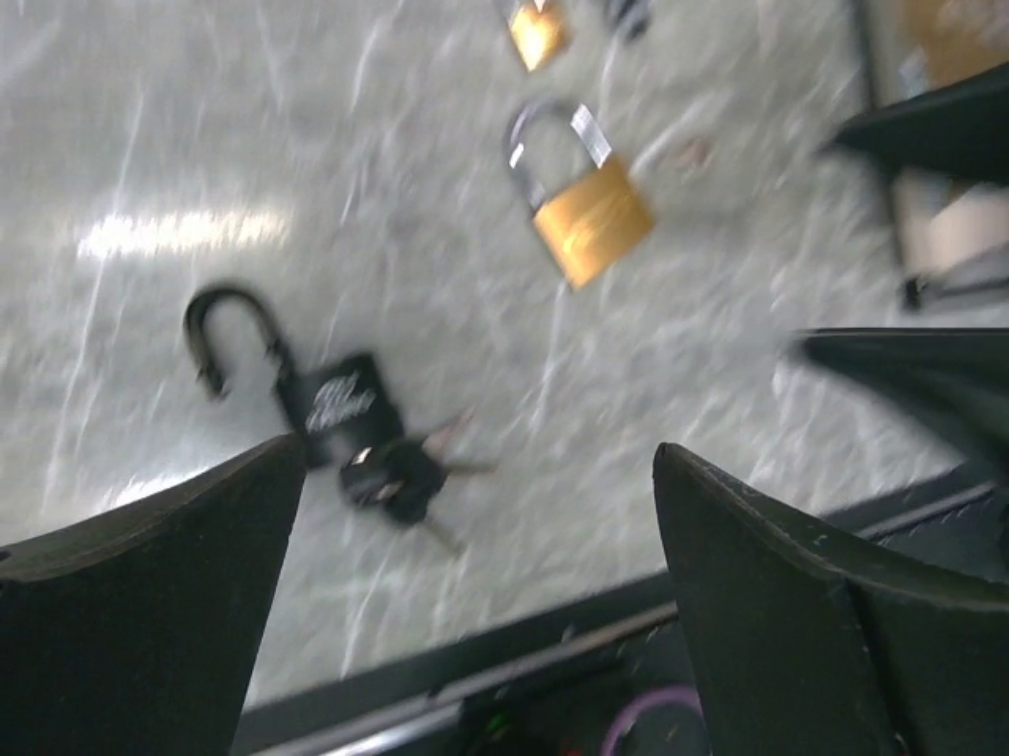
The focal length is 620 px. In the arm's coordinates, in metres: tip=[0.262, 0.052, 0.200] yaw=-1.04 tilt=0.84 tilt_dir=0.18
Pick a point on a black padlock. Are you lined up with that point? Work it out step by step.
Black padlock: pixel (338, 405)
Where the gripper would land if lowered straight down: (372, 381)
Offset right in the picture ≈ -0.017 m
Offset up in the picture ≈ -0.011 m
Picture right, in the arm's axes = (cos(yaw), sin(yaw)) = (cos(-1.04), sin(-1.04)) = (0.506, -0.862)
Picture up, in the arm's axes = (-sin(yaw), cos(yaw)) = (0.862, 0.506)
Move = offset right · picture right + offset up · picture up = -0.017 · (0.506, -0.862) + (-0.011) · (0.862, 0.506) = (-0.018, 0.009) m
Target = tip + move = (0.262, 0.052) + (-0.018, 0.009) = (0.244, 0.061) m
Distance to move = √((-0.018)² + 0.009²) = 0.02012 m
Lined up (within 0.02 m)? 0.02012 ≥ 0.02, so no
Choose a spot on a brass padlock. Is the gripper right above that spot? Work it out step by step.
Brass padlock: pixel (596, 219)
Where the gripper would land if lowered straight down: (372, 381)
Offset right in the picture ≈ 0.130 m
Offset up in the picture ≈ 0.089 m
Picture right, in the arm's axes = (cos(yaw), sin(yaw)) = (cos(-1.04), sin(-1.04)) = (0.506, -0.862)
Picture up, in the arm's axes = (-sin(yaw), cos(yaw)) = (0.862, 0.506)
Move = offset right · picture right + offset up · picture up = 0.130 · (0.506, -0.862) + 0.089 · (0.862, 0.506) = (0.142, -0.067) m
Target = tip + move = (0.262, 0.052) + (0.142, -0.067) = (0.404, -0.015) m
Distance to move = √(0.142² + (-0.067)²) = 0.157 m
Lined up (within 0.02 m)? 0.157 ≥ 0.02, so no
